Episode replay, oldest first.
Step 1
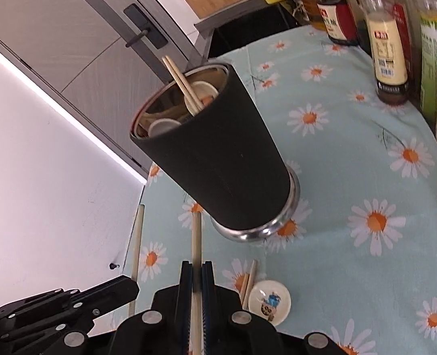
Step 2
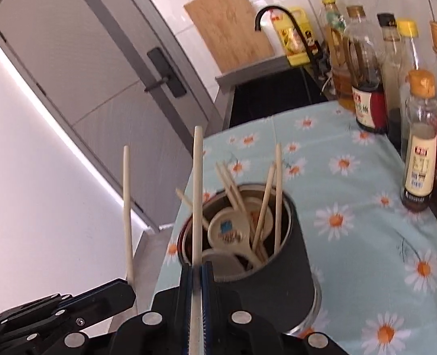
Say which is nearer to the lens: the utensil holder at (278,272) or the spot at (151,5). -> utensil holder at (278,272)
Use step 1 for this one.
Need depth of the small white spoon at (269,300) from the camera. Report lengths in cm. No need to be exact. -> 22
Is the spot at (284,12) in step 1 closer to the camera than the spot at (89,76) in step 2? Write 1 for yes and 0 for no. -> 1
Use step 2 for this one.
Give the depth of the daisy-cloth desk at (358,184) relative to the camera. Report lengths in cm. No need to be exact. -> 37
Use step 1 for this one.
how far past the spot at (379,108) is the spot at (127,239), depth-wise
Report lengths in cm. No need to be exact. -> 139
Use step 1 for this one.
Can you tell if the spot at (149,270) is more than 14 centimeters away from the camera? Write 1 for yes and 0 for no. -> 1
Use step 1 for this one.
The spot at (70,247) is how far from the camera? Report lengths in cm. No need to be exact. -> 125
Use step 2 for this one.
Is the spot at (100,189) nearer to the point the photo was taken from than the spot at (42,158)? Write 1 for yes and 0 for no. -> 0
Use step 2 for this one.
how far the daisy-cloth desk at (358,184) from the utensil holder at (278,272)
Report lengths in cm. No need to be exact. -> 29
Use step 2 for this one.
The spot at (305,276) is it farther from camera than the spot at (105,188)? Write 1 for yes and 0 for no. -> 0
